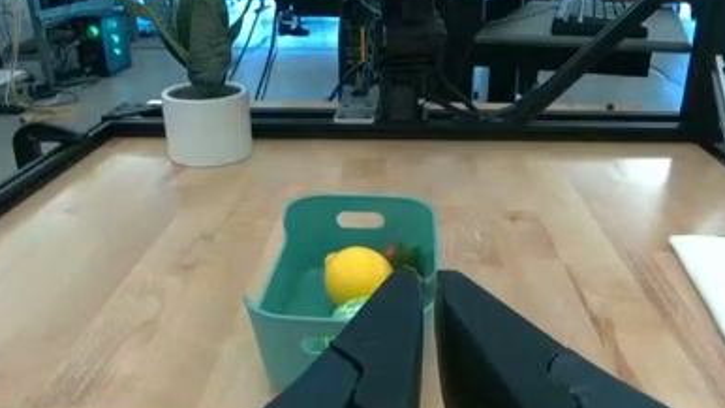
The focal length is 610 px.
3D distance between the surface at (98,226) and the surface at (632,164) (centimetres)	54.0
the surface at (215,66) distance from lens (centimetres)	64.5
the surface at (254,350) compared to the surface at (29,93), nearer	surface at (254,350)
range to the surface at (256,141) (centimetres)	74.1
